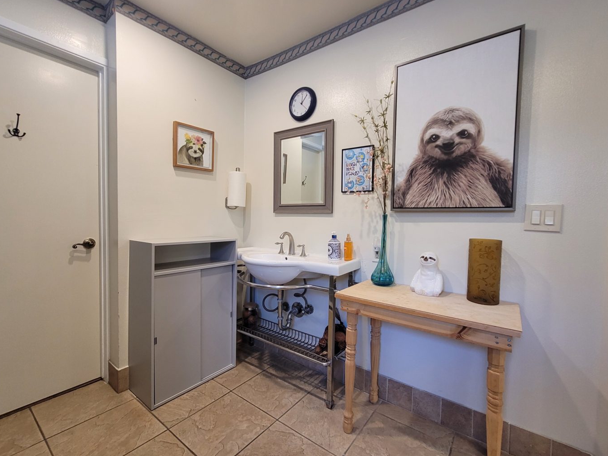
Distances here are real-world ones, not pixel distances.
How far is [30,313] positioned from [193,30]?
2101mm

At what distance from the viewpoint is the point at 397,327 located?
5.24 ft

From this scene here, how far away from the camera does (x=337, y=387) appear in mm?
1744

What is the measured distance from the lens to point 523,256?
1.23m

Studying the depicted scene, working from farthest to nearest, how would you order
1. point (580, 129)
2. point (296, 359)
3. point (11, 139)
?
point (296, 359), point (11, 139), point (580, 129)

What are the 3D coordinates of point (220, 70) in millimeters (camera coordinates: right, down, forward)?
(-689, -1299, 2168)

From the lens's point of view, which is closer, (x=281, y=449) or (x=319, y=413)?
(x=281, y=449)

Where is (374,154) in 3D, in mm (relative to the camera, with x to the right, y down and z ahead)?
(443, -460, 1636)

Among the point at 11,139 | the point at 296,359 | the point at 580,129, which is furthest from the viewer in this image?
the point at 296,359

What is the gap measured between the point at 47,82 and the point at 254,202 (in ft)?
4.79

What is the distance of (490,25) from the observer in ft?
4.29

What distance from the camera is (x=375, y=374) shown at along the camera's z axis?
1.60 metres

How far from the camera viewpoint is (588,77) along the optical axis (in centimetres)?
111

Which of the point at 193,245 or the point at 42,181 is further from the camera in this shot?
the point at 193,245

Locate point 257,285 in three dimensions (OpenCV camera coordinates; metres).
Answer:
(-0.31, 0.39, 1.75)

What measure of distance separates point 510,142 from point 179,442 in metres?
2.19

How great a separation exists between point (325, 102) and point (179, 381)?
2109 mm

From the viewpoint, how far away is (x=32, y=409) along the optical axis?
4.87ft

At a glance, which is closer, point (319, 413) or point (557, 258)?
point (557, 258)

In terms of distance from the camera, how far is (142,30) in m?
1.71

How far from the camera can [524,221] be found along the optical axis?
123cm

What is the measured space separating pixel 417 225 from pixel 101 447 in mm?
1990

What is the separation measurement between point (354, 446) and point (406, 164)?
5.02 ft
